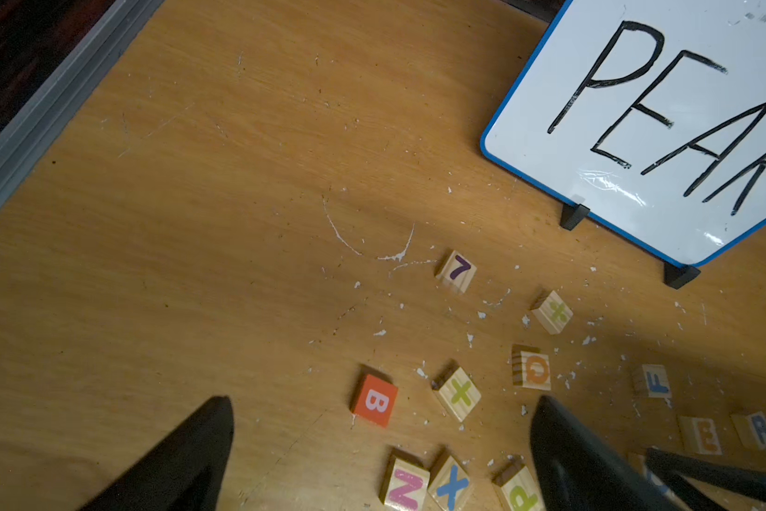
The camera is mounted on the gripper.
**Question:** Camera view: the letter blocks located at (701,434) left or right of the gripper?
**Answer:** right

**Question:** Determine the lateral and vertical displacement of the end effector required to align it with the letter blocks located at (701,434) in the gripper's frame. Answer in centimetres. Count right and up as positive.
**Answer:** [34.1, -23.0]

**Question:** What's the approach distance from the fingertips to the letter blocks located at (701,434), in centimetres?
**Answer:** 13.5

